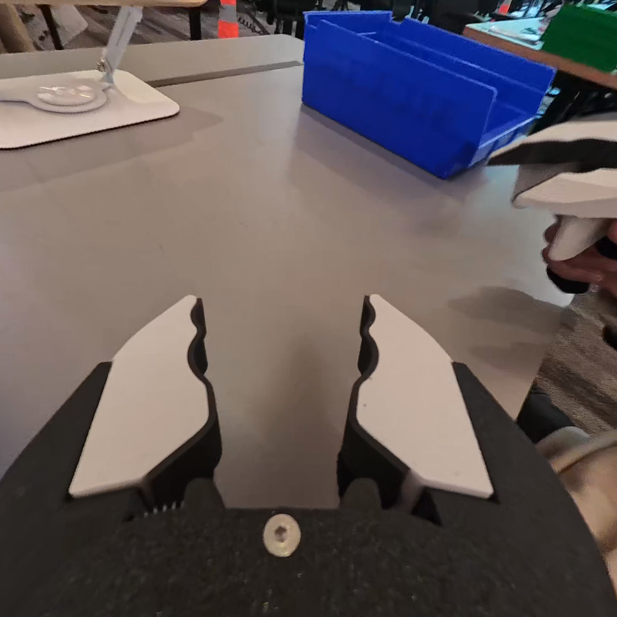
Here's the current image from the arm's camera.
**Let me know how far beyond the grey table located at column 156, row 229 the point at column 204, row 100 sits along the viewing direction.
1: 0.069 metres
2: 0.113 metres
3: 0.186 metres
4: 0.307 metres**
3: 0.186 metres

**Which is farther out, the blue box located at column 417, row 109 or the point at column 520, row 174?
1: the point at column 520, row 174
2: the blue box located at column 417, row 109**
2: the blue box located at column 417, row 109

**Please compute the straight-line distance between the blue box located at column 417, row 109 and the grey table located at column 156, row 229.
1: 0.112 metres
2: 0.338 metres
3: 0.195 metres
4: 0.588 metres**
2: 0.338 metres

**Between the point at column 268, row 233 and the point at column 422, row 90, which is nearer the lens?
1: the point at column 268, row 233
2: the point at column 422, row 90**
1: the point at column 268, row 233

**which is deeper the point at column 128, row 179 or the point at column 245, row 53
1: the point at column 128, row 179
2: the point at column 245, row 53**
2: the point at column 245, row 53

